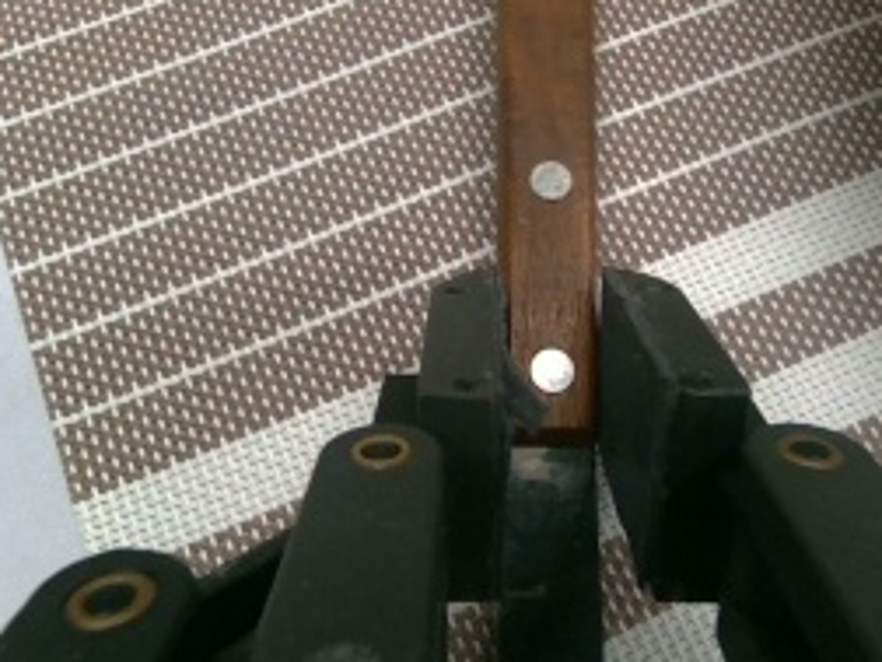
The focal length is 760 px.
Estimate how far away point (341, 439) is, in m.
0.072
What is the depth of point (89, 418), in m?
0.111
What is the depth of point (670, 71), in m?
0.128
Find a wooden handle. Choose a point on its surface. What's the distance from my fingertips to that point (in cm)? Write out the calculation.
Where the fingertips would meet: at (540, 339), depth ≈ 11.2 cm
Wooden handle: at (547, 15), depth ≈ 10.7 cm
Forward = object depth − fingertip depth = 10.7 − 11.2 = -0.5 cm
Right of the fingertips ≈ 0.1 cm
Down from the fingertips ≈ -4.6 cm
Straight-line distance = √(forward² + right² + down²) = √((-0.5)² + 0.1² + (-4.6)²) = 4.6 cm
